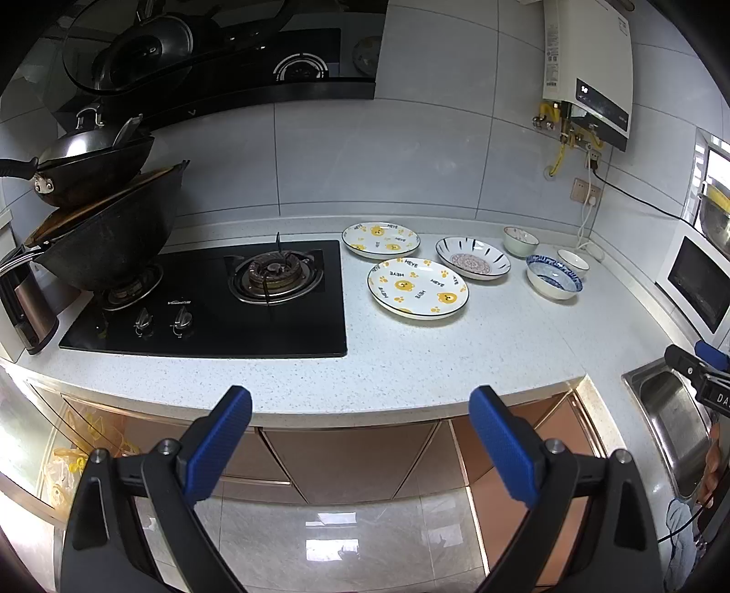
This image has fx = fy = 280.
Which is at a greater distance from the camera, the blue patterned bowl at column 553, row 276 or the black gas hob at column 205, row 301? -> The blue patterned bowl
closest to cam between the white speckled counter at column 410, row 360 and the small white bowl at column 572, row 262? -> The white speckled counter
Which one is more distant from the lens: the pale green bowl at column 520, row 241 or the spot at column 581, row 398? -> The pale green bowl at column 520, row 241
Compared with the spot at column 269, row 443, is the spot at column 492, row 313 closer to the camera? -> No
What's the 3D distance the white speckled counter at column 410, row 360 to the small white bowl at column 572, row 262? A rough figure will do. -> 72 centimetres
